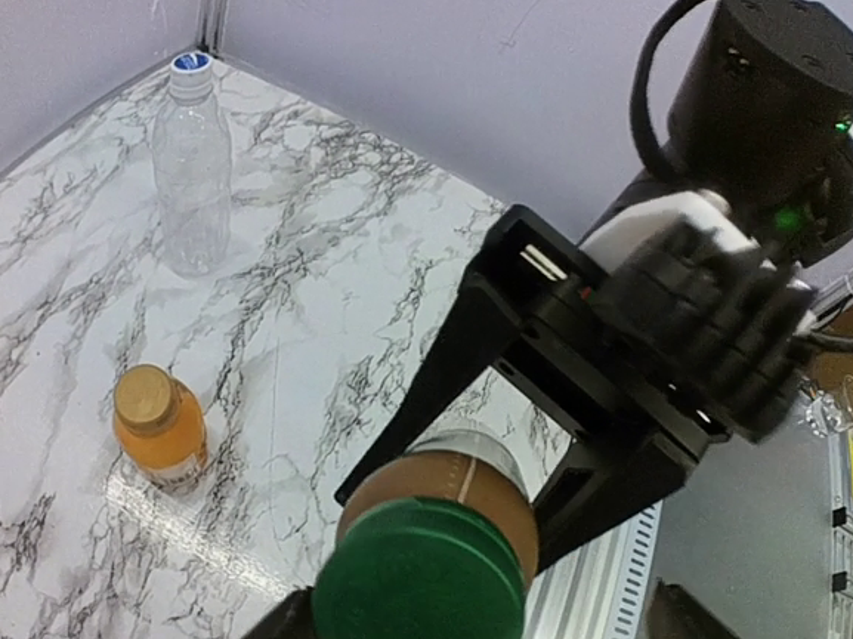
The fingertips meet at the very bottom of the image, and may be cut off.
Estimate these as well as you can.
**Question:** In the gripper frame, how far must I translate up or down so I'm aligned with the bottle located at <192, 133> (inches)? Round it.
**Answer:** Shift 4 inches up.

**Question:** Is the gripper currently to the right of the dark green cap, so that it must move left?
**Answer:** yes

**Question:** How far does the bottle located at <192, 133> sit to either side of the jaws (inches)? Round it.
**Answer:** 8 inches left, more or less.

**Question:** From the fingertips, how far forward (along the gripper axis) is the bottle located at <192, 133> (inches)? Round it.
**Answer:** 11 inches.

